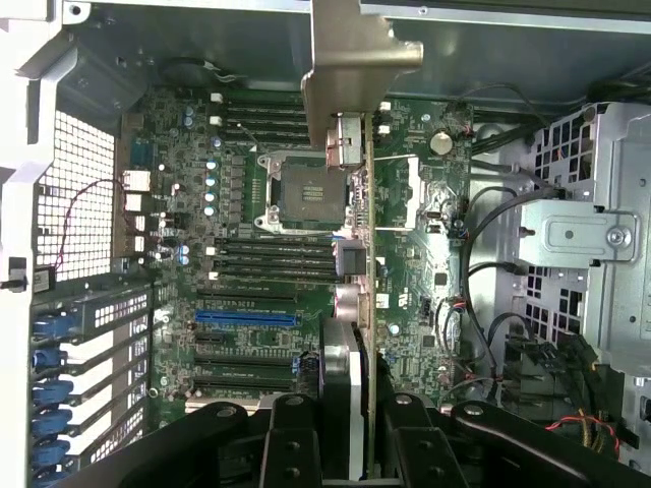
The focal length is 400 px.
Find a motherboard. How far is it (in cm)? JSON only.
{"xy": [249, 236], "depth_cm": 36.5}
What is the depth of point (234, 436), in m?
0.095
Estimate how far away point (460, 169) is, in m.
0.364
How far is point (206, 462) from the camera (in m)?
0.090
